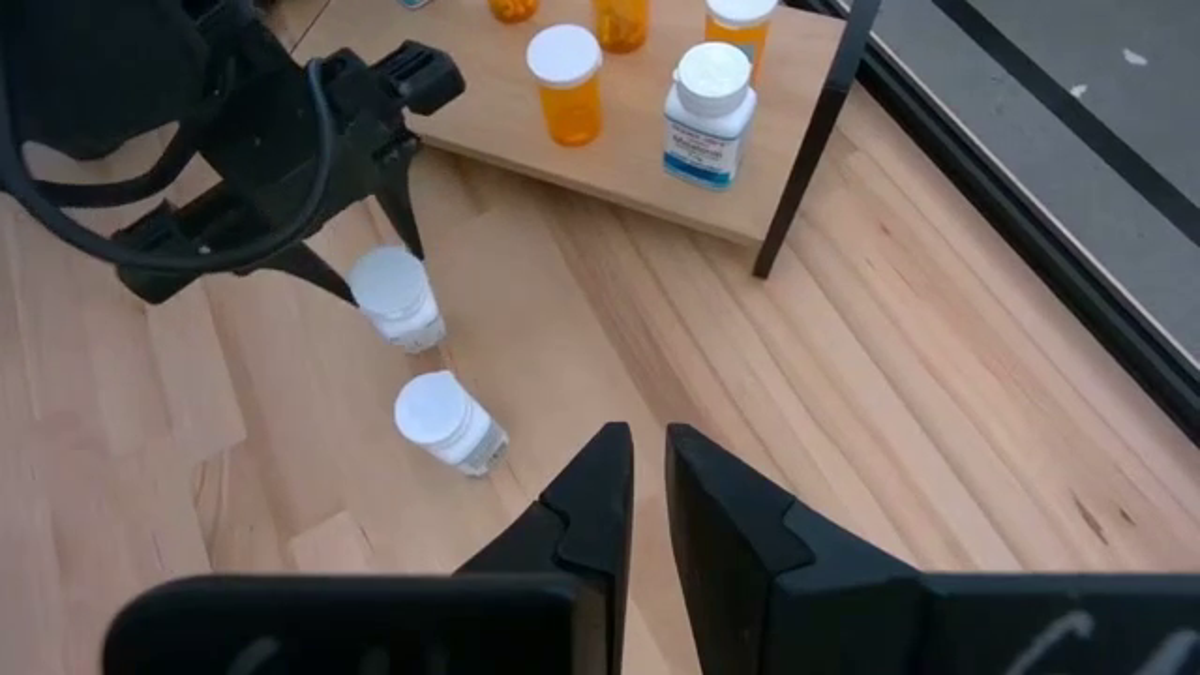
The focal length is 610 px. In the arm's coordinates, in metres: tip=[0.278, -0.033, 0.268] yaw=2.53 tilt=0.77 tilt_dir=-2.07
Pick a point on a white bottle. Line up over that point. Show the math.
White bottle: pixel (709, 100)
Going straight down, the gripper lands at: (661, 551)
Gap right in the picture ≈ 0.037 m
Gap up in the picture ≈ 0.223 m
Picture right, in the arm's axes = (cos(yaw), sin(yaw)) = (cos(2.53), sin(2.53)) = (-0.819, 0.574)
Picture up, in the arm's axes = (-sin(yaw), cos(yaw)) = (-0.574, -0.819)
Move = gap right × picture right + gap up × picture up = 0.037 × (-0.819, 0.574) + 0.223 × (-0.574, -0.819) = (-0.158, -0.161) m
New position = tip + move = (0.278, -0.033) + (-0.158, -0.161) = (0.120, -0.194) m
Length of the move = √((-0.158)² + (-0.161)²) = 0.226 m
Already lined up (within 0.02 m)? 0.226 ≥ 0.02, so no
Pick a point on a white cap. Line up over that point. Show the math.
White cap: pixel (565, 57)
Going straight down, the gripper lands at: (661, 551)
Gap right in the picture ≈ -0.045 m
Gap up in the picture ≈ 0.275 m
Picture right, in the arm's axes = (cos(yaw), sin(yaw)) = (cos(2.53), sin(2.53)) = (-0.819, 0.574)
Picture up, in the arm's axes = (-sin(yaw), cos(yaw)) = (-0.574, -0.819)
Move = gap right × picture right + gap up × picture up = -0.045 × (-0.819, 0.574) + 0.275 × (-0.574, -0.819) = (-0.121, -0.251) m
New position = tip + move = (0.278, -0.033) + (-0.121, -0.251) = (0.157, -0.284) m
Length of the move = √((-0.121)² + (-0.251)²) = 0.279 m
Already lined up (within 0.02 m)? 0.279 ≥ 0.02, so no
